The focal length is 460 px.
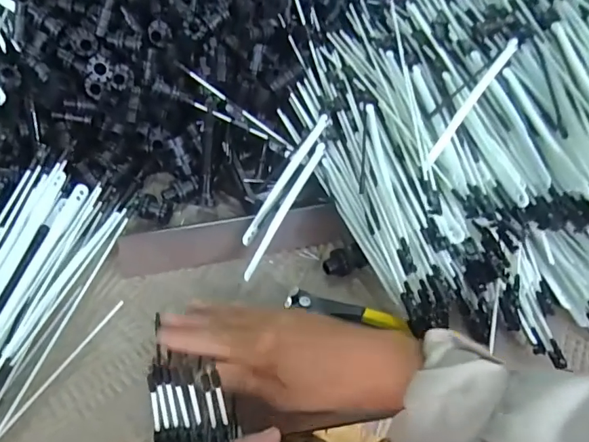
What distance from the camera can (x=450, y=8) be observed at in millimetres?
465

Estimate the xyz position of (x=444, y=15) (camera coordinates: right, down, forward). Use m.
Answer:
(0.147, -0.201, 0.460)

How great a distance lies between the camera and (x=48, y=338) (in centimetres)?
33.9

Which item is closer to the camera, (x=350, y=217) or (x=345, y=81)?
(x=350, y=217)

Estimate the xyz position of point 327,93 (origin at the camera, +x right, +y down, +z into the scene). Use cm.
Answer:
(3.2, -12.6, 45.5)

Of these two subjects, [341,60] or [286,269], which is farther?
[341,60]

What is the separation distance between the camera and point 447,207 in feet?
1.19

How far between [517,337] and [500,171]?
5.45 inches

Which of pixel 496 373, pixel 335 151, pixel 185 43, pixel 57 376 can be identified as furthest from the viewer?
pixel 185 43

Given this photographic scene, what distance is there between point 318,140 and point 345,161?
34mm

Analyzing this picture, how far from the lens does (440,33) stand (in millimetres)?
450

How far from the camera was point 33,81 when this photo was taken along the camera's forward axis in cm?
46.6

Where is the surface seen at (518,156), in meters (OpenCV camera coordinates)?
(0.175, -0.050, 0.368)

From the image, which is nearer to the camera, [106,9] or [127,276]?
[127,276]

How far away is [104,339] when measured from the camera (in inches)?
13.76

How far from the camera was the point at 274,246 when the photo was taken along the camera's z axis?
1.379 feet

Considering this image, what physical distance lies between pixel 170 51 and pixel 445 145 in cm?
28.3

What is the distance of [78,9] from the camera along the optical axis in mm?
478

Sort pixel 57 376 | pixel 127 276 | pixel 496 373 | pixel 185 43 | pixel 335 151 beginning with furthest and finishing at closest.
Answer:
pixel 185 43 → pixel 335 151 → pixel 127 276 → pixel 57 376 → pixel 496 373

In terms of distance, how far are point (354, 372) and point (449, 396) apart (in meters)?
0.05

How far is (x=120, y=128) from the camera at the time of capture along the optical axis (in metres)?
0.44

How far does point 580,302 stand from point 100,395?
384 mm

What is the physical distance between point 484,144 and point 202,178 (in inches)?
9.87
